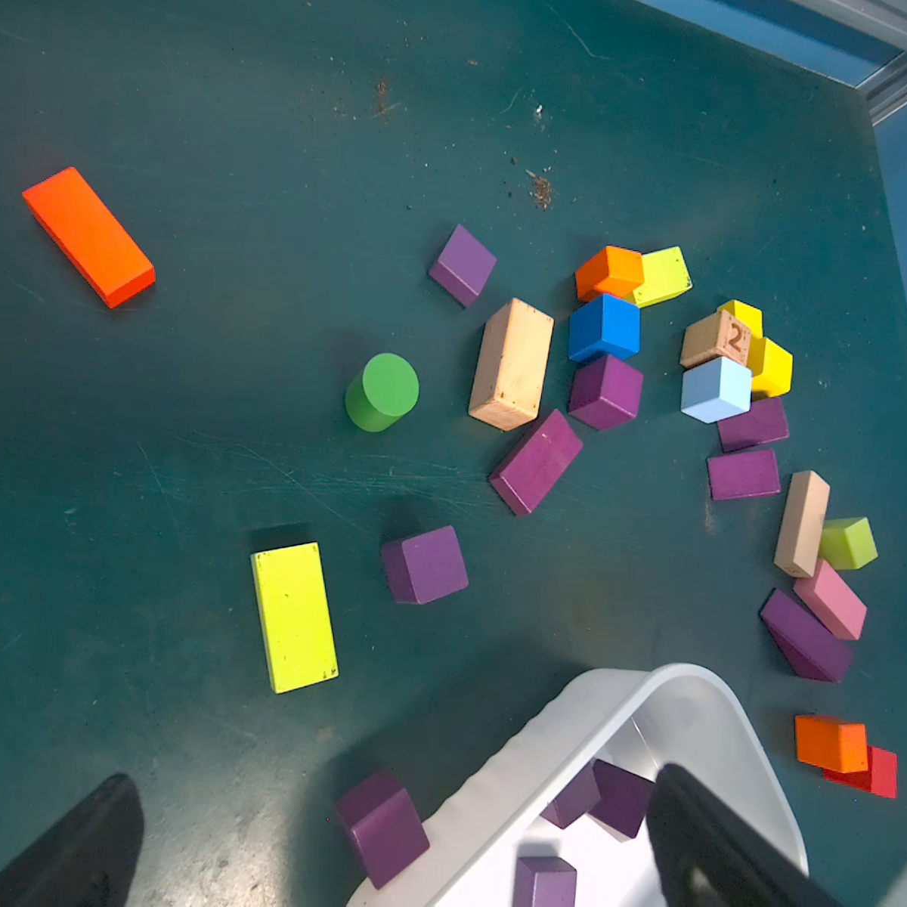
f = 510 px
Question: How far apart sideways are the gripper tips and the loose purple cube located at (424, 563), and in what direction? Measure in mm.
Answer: right: 15 mm

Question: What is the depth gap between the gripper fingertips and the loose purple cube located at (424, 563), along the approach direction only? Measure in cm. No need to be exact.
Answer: 14 cm

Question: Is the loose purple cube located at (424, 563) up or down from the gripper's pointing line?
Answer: down

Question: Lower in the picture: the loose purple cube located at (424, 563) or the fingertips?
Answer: the fingertips

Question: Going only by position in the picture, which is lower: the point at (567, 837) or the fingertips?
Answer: the point at (567, 837)

